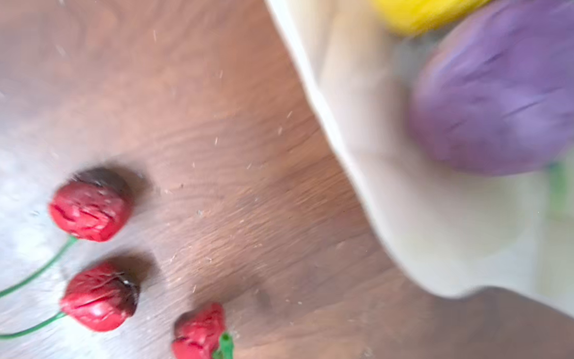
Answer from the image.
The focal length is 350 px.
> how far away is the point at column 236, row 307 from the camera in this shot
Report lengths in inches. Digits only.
6.5
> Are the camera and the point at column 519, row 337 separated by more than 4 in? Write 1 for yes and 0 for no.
1
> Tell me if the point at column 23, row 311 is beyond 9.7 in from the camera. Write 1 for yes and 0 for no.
0
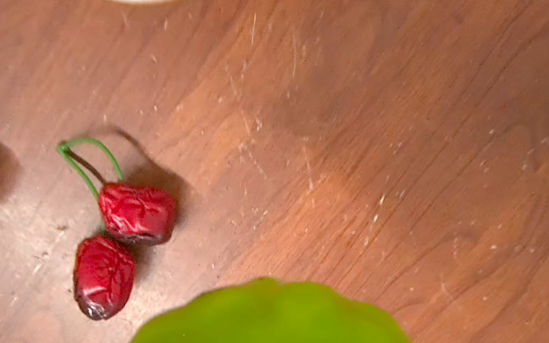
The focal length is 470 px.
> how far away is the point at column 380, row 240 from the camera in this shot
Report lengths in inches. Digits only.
8.4
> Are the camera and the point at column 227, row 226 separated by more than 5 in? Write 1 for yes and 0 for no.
1
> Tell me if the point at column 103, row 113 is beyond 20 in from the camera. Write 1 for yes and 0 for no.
0
